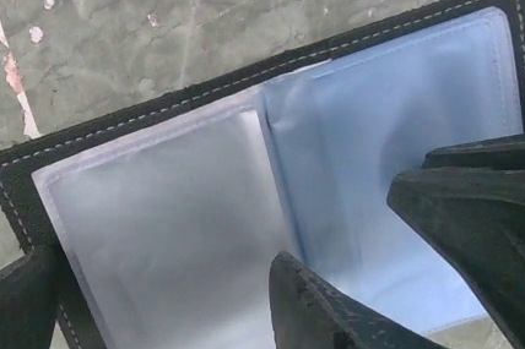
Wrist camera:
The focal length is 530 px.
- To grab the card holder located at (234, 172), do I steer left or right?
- Right
